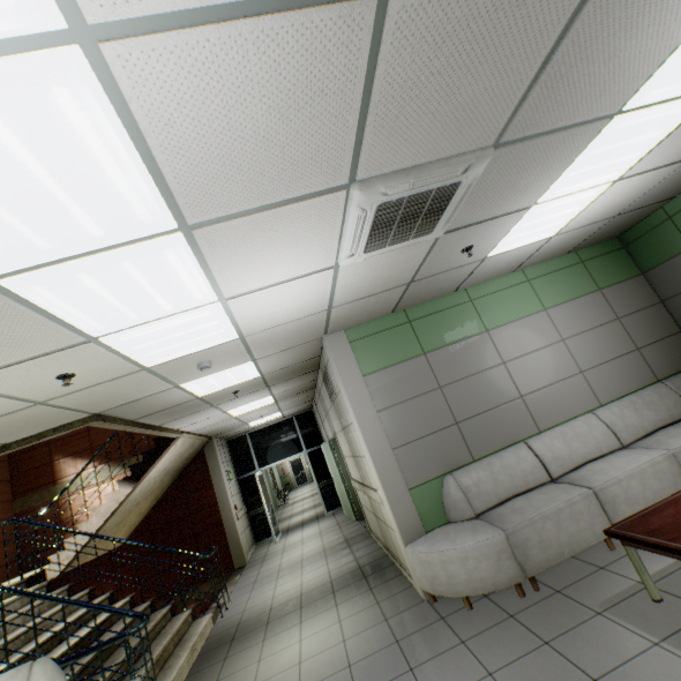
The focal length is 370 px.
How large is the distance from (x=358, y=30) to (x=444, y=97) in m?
0.66

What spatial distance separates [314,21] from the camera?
49.9 inches

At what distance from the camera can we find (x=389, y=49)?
147cm

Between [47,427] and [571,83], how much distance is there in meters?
5.81

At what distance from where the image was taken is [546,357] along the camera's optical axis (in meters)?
5.28

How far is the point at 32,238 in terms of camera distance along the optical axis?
1.68 metres

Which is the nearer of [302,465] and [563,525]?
[563,525]

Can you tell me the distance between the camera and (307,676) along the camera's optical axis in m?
3.68

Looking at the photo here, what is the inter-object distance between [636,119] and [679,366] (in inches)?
169

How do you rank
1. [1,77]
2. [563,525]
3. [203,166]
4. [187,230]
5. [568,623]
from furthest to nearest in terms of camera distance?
[563,525] → [568,623] → [187,230] → [203,166] → [1,77]

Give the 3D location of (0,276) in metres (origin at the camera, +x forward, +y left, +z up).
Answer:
(1.84, 1.74, 0.33)

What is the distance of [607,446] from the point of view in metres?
4.69

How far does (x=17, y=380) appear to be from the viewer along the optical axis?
2928 millimetres

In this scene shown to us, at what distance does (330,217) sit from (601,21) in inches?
64.8

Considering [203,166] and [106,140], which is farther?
[203,166]

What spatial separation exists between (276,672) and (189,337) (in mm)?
3630

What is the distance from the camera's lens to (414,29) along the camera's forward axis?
4.71 feet

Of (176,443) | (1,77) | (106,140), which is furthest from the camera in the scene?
(176,443)

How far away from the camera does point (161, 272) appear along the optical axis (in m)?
2.31

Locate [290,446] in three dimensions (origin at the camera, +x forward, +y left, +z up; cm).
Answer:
(1222, 166, -346)

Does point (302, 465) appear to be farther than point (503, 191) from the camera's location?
Yes

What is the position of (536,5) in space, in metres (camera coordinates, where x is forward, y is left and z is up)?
(1.54, -0.83, 1.42)

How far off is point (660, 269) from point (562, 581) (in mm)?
4703
